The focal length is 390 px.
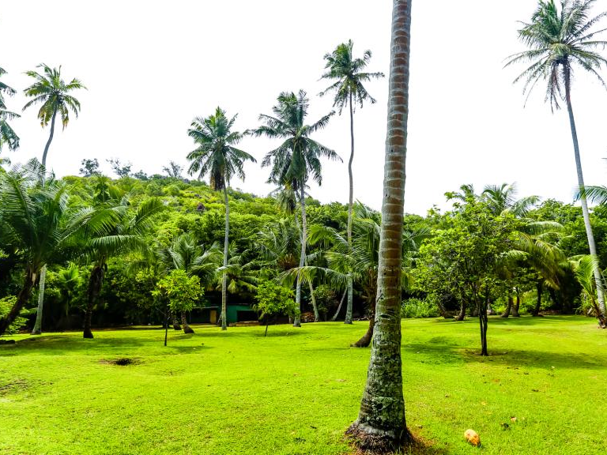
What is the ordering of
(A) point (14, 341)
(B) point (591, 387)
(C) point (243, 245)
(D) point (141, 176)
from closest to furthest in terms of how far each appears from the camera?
(B) point (591, 387) → (A) point (14, 341) → (C) point (243, 245) → (D) point (141, 176)

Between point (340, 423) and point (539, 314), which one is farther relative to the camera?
point (539, 314)

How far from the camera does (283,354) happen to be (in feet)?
38.6

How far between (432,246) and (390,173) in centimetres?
595

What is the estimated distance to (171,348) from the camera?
529 inches

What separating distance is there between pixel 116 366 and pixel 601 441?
963cm

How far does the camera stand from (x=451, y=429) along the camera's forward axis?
5148 mm

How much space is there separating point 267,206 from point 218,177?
22.0 meters

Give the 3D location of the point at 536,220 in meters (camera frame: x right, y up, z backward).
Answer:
(15.70, 0.45, -26.32)

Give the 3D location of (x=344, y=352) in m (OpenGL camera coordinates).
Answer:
(1.24, -3.81, -11.92)

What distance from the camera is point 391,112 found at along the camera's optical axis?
5262mm

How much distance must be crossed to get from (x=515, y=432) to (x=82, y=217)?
1480 cm

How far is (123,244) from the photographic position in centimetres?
1625

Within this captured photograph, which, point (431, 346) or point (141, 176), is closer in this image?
point (431, 346)

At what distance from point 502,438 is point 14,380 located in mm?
8572

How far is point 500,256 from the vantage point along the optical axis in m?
10.5

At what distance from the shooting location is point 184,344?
15052 mm

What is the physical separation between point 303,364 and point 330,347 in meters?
3.63

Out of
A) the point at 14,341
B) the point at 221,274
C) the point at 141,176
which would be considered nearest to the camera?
the point at 14,341

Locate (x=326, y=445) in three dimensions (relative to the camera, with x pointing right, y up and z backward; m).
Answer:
(0.27, -2.54, -4.55)

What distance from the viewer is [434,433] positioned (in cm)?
500

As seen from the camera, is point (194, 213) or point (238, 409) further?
point (194, 213)

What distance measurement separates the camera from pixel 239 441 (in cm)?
472
